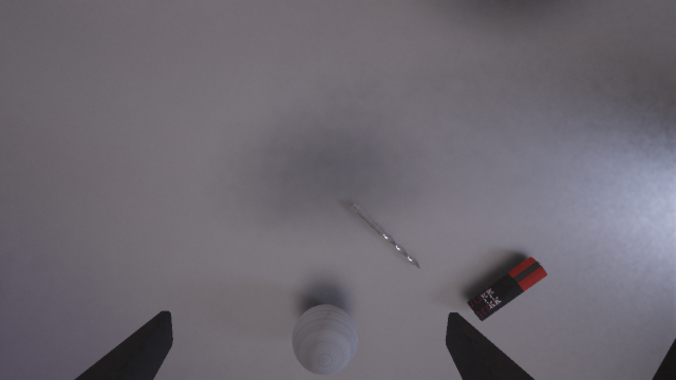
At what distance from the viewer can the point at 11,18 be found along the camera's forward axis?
0.656 feet

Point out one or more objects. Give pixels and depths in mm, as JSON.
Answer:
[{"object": "ball", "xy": [324, 340], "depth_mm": 210}, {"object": "battery", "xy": [507, 288], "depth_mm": 233}]

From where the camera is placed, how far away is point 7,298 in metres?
0.237

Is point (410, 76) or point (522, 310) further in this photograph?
point (522, 310)

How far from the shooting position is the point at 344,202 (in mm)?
230

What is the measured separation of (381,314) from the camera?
24.9 cm

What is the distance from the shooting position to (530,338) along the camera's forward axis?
10.14 inches

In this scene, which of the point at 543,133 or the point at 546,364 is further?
the point at 546,364

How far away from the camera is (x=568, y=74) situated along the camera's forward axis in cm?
21.7

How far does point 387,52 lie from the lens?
211mm

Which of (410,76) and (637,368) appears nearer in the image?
(410,76)

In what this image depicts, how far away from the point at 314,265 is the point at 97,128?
149mm

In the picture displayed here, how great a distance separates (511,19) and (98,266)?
11.18 inches

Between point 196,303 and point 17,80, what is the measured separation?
0.162 meters

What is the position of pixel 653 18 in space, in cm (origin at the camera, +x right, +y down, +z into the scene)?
(17.7, -9.6, 21.1)

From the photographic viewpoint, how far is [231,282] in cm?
24.0

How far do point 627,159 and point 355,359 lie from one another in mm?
214

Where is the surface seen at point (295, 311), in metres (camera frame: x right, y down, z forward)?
(-0.028, 0.080, 0.247)
